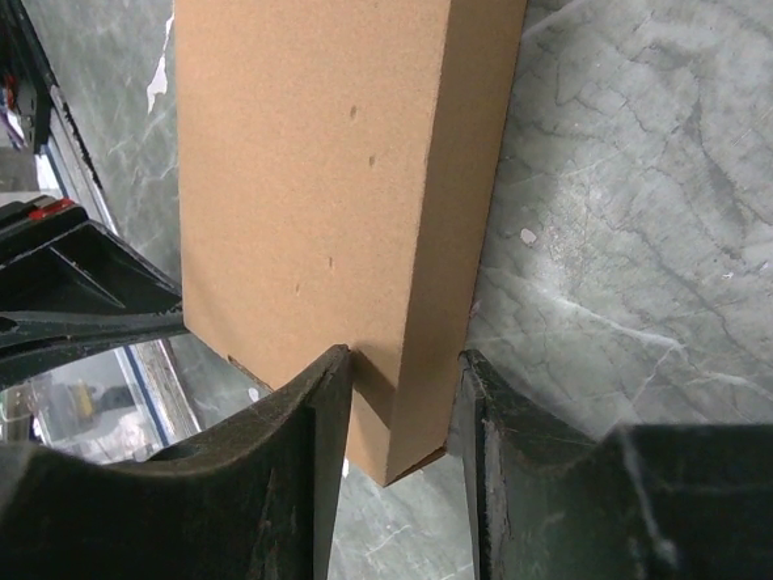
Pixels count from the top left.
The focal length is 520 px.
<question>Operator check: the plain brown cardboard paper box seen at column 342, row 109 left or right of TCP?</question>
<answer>left</answer>
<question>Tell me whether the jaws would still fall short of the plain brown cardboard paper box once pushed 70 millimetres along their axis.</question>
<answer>no</answer>
